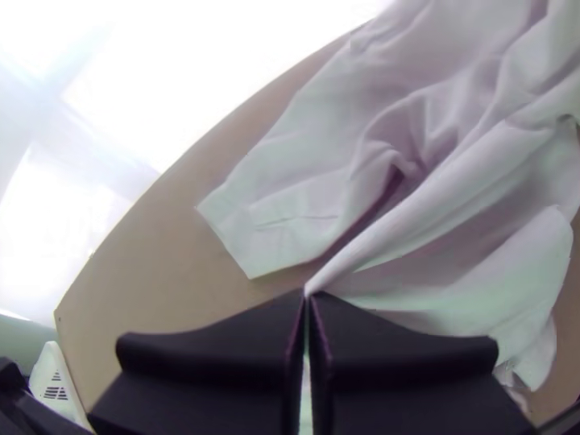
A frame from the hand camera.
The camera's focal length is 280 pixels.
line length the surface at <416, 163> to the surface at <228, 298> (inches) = 7.4
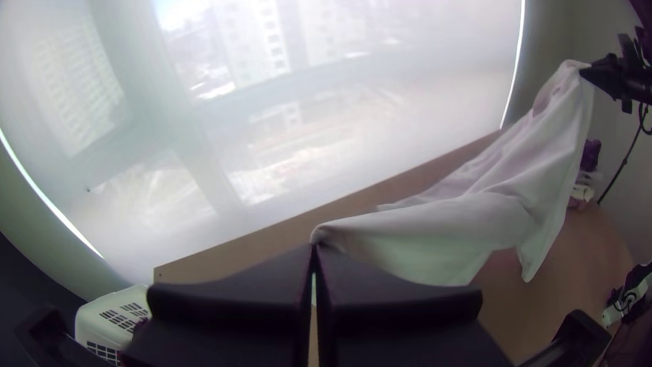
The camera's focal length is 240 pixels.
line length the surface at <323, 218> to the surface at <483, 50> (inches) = 33.2
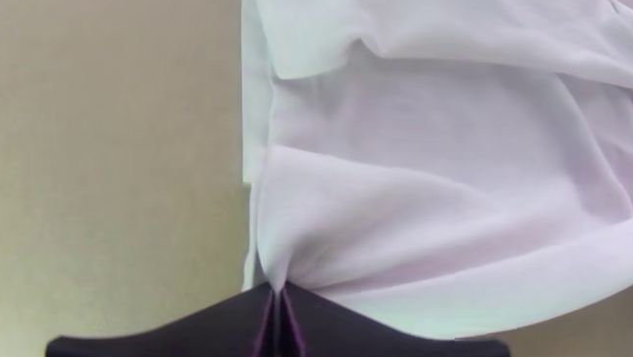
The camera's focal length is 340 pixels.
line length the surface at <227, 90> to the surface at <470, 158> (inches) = 5.8
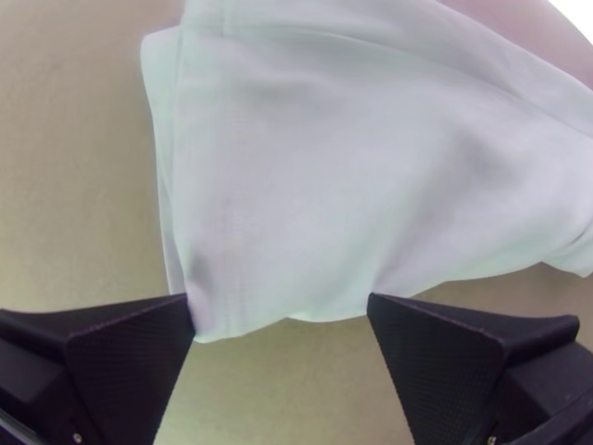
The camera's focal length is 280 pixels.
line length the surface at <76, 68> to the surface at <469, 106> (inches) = 9.2
